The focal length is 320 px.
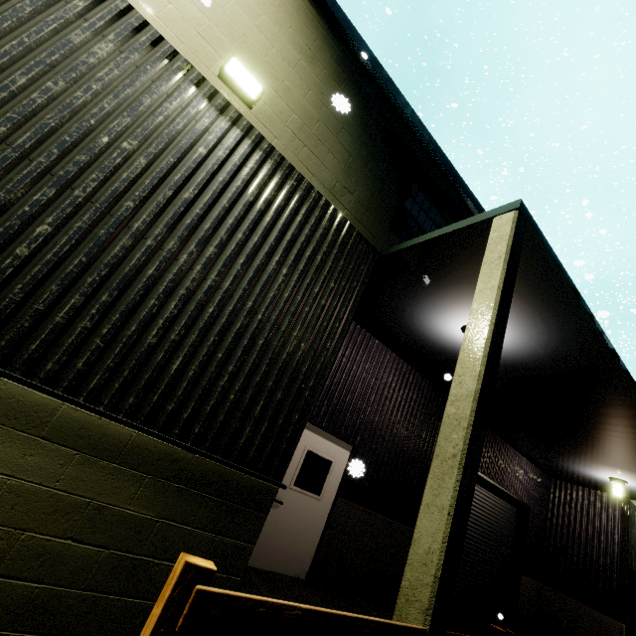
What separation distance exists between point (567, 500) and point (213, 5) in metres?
16.2

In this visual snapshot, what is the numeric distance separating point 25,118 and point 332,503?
7.12 metres

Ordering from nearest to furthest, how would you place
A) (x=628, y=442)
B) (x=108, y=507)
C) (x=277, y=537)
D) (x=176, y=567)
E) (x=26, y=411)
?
(x=176, y=567), (x=26, y=411), (x=108, y=507), (x=277, y=537), (x=628, y=442)

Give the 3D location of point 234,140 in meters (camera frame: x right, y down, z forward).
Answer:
(-0.97, -2.06, 3.69)

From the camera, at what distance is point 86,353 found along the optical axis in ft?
8.84

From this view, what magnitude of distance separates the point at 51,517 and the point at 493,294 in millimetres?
4088

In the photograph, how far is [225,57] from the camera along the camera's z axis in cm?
373

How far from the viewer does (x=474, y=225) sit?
3650mm

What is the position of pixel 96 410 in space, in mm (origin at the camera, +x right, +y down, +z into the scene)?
(-1841, 774, 2648)

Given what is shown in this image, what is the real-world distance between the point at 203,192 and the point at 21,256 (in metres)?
1.67

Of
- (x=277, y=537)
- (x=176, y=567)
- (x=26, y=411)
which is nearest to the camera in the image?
(x=176, y=567)

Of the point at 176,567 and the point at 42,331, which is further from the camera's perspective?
the point at 42,331

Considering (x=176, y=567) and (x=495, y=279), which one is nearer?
(x=176, y=567)

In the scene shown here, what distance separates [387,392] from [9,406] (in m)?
6.54

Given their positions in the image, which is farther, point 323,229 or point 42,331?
point 323,229

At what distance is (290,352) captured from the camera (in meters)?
3.83

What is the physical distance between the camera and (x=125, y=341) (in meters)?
2.87

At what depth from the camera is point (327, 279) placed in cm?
427

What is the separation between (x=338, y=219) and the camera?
177 inches

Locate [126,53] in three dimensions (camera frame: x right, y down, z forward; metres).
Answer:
(-1.88, -2.60, 3.12)

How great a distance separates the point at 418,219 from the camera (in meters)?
5.82

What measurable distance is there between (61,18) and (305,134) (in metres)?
2.59

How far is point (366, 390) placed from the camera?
7125mm
